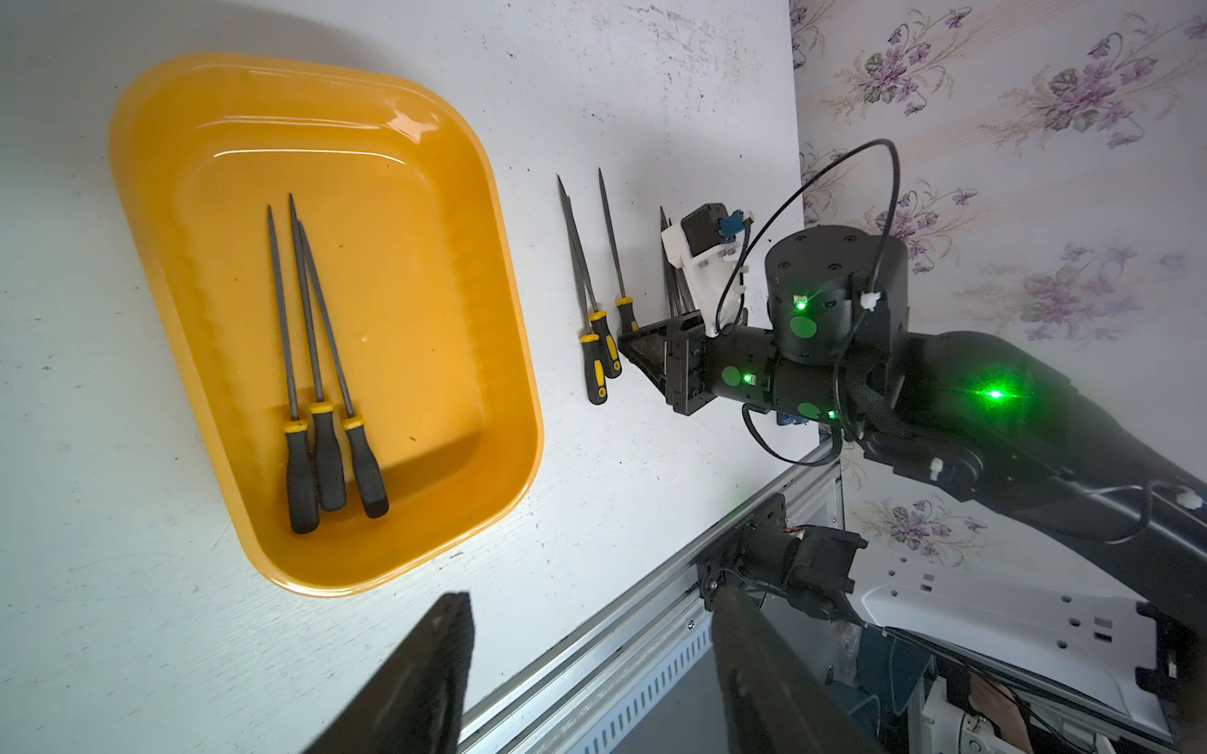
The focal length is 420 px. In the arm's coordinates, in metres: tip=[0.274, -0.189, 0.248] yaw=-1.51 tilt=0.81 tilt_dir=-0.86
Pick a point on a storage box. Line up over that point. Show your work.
Storage box: at (406, 293)
Going straight down, the gripper lands at: (368, 455)
Error right in the picture ≈ 0.027 m
Error up in the picture ≈ 0.100 m
Picture right, in the arm's axes = (cos(yaw), sin(yaw)) = (cos(-1.51), sin(-1.51)) = (0.061, -0.998)
Picture up, in the arm's axes = (-sin(yaw), cos(yaw)) = (0.998, 0.061)
Move = error right * picture right + error up * picture up = 0.027 * (0.061, -0.998) + 0.100 * (0.998, 0.061) = (0.101, -0.021) m
Goal = tip + move = (0.274, -0.189) + (0.101, -0.021) = (0.375, -0.210) m
Length of the move = sqrt(0.101^2 + (-0.021)^2) = 0.103 m
Lined up before moving (within 0.02 m)? 0.103 >= 0.02, so no
